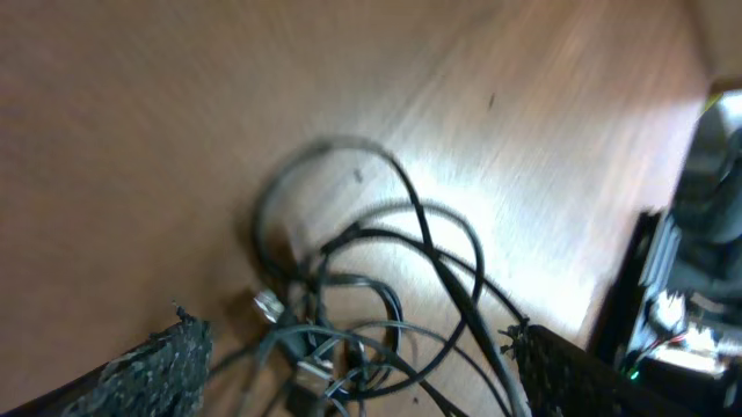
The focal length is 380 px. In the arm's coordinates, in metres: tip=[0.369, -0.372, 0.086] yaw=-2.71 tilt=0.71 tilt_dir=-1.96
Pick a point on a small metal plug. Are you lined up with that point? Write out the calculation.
Small metal plug: at (269, 304)
Where the gripper would land if lowered straight down: (257, 278)
Error right in the image ≈ 0.006 m
Error up in the image ≈ -0.013 m
Image right, in the arm's axes = (cos(yaw), sin(yaw)) = (cos(-2.71), sin(-2.71)) = (-0.908, -0.418)
Image up, in the arm's axes = (-sin(yaw), cos(yaw)) = (0.418, -0.908)
Move = error right × image right + error up × image up = 0.006 × (-0.908, -0.418) + (-0.013) × (0.418, -0.908) = (-0.011, 0.009) m
Goal = tip + move = (0.369, -0.372) + (-0.011, 0.009) = (0.358, -0.363) m
Distance to move = √((-0.011)² + 0.009²) = 0.014 m
Lined up (within 0.02 m)? 0.014 < 0.02, so yes
